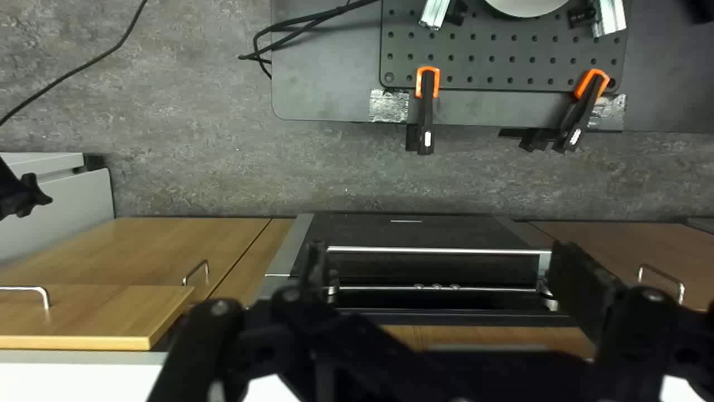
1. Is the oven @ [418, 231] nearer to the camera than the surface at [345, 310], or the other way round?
surface at [345, 310]
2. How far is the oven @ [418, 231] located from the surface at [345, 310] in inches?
14.1
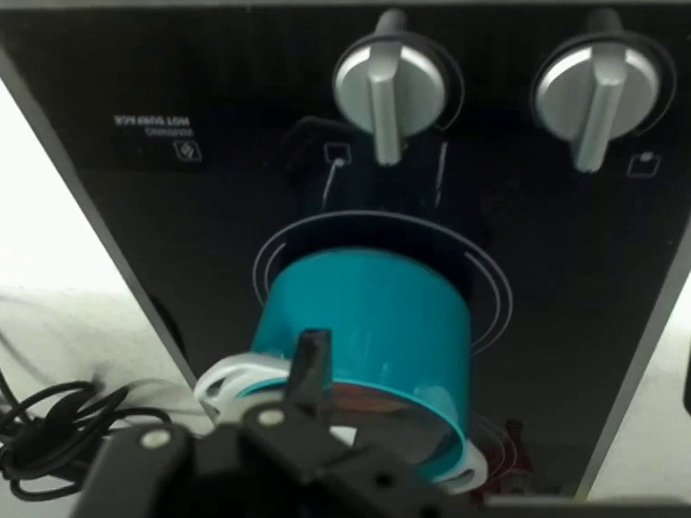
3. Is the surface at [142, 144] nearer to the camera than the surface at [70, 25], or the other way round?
surface at [70, 25]
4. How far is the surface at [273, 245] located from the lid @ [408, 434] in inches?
4.6
